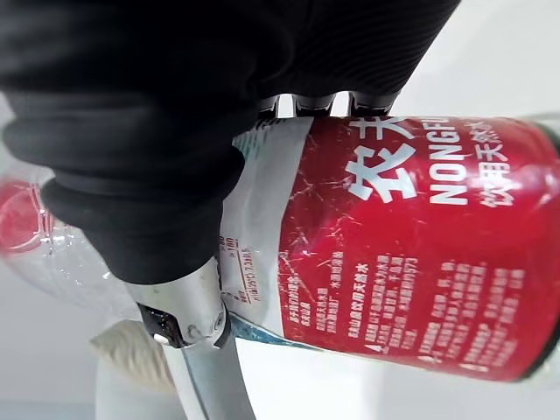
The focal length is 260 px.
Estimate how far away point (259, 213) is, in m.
0.071
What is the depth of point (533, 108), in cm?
11.4
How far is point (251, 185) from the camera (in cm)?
7.4
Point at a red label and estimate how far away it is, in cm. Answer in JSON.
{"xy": [421, 236], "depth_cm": 6.0}
